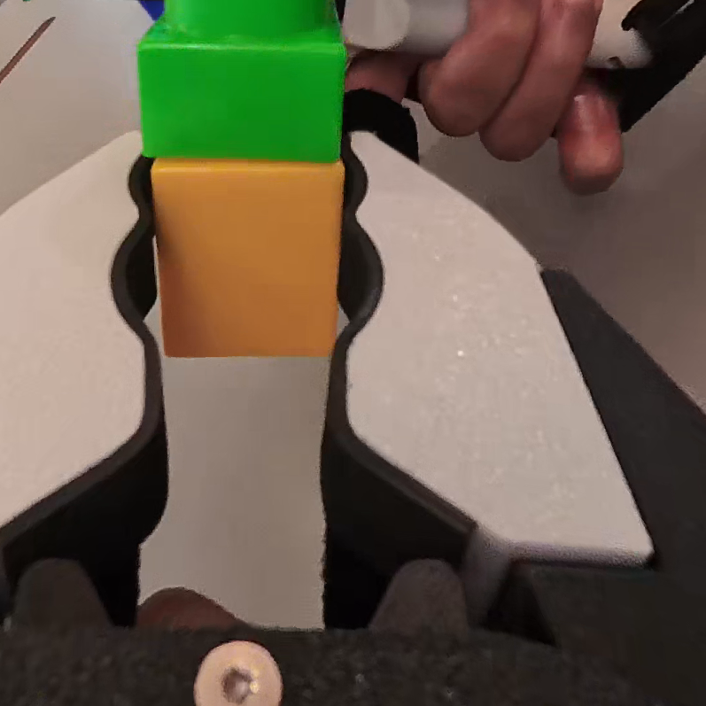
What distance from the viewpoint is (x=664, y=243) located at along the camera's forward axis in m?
0.241

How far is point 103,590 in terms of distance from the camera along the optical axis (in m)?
0.245

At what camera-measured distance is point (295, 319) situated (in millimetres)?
126

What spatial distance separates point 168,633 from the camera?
0.057 m

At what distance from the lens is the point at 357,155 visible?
113 mm

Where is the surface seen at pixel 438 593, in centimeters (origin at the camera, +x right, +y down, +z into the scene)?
(0.6, 1.8, 6.5)

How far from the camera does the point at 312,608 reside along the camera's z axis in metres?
0.221

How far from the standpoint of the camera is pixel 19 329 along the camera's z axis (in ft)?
0.263

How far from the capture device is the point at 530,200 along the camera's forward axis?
0.889 ft

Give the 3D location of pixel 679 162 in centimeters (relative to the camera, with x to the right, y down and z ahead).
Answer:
(11.0, -7.0, 25.6)

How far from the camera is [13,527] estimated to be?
0.064m

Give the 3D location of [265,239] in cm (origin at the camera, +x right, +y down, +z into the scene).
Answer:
(-1.5, -2.0, 11.5)
